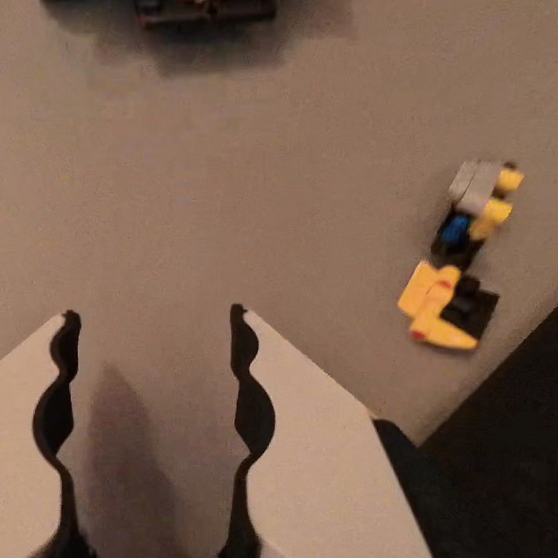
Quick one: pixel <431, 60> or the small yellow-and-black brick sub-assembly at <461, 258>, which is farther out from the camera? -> pixel <431, 60>
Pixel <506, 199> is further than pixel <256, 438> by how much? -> 14.8 cm
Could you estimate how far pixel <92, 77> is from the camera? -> 21.3 cm
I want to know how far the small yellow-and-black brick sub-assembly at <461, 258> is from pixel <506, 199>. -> 5.2 cm
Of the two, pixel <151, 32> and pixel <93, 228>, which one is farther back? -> pixel <151, 32>
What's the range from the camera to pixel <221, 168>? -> 21.4 cm
